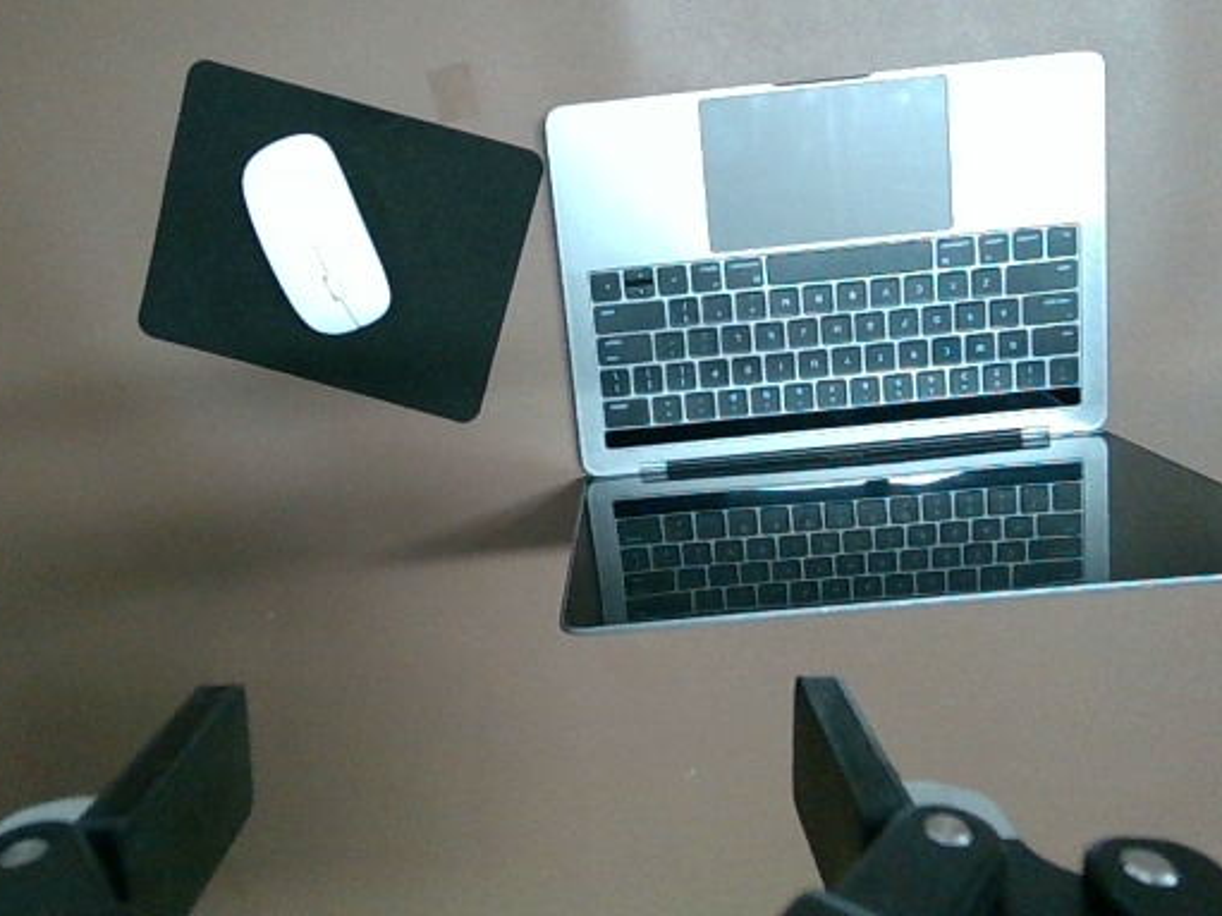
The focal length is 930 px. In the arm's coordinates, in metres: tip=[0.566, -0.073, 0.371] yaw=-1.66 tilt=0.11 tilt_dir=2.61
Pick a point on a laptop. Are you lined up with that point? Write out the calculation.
Laptop: pixel (845, 271)
Where the gripper would land: (595, 341)
Offset right in the picture ≈ 0.140 m
Offset up in the picture ≈ 0.038 m
Picture right, in the arm's axes = (cos(yaw), sin(yaw)) = (cos(-1.66), sin(-1.66)) = (-0.089, -0.996)
Picture up, in the arm's axes = (-sin(yaw), cos(yaw)) = (0.996, -0.089)
Move = offset right × picture right + offset up × picture up = 0.140 × (-0.089, -0.996) + 0.038 × (0.996, -0.089) = (0.025, -0.143) m
Goal = tip + move = (0.566, -0.073) + (0.025, -0.143) = (0.591, -0.216) m
Distance to move = √(0.025² + (-0.143)²) = 0.145 m
Lined up (within 0.02 m)? 0.145 ≥ 0.02, so no
